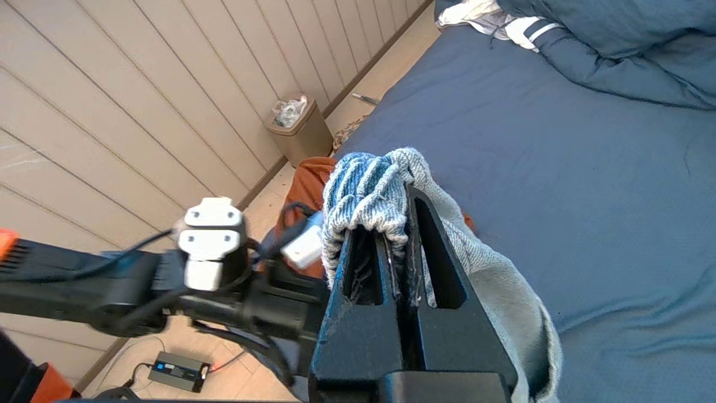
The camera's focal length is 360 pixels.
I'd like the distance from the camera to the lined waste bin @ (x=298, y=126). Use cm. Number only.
161.1
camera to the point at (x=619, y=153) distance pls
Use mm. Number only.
793
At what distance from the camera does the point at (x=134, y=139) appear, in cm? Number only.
126.9
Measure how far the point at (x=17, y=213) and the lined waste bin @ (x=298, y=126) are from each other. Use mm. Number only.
999
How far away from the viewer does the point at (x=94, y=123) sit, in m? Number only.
1.148
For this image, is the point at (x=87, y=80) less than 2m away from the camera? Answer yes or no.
yes
